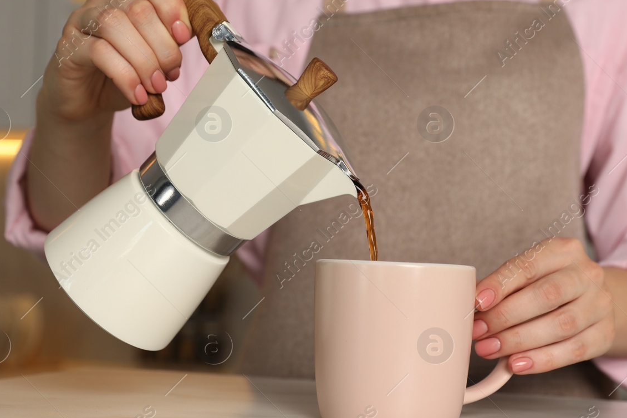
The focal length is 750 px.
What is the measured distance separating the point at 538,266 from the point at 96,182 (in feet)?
1.59

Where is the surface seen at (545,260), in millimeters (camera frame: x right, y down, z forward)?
(195, 43, 631)

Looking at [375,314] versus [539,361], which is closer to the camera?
[375,314]

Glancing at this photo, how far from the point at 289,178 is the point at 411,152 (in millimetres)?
469

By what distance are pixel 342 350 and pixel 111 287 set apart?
0.54 ft

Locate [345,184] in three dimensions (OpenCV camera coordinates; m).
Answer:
(0.02, -0.02, 0.49)

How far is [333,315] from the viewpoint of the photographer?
51 centimetres

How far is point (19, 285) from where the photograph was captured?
2602 mm

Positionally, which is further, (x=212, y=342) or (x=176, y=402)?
(x=212, y=342)

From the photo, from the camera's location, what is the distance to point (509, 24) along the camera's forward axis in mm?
948

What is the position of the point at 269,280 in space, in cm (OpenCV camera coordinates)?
(-5, 9, 94)

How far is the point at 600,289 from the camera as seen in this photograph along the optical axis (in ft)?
2.19

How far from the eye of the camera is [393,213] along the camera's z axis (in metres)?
0.92

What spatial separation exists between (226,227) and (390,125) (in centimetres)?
47

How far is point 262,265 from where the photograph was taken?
110 centimetres

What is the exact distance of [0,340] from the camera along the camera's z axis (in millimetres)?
2453

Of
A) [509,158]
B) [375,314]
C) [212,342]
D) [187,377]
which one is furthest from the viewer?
[212,342]

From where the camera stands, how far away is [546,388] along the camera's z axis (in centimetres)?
88

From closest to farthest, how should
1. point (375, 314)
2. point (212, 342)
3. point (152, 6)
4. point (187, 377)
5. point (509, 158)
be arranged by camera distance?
point (375, 314), point (152, 6), point (187, 377), point (509, 158), point (212, 342)

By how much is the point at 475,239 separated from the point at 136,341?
1.63 feet

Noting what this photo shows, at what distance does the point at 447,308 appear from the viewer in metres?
0.50

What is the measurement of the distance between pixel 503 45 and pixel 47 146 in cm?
55

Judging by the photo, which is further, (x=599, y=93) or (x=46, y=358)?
(x=46, y=358)
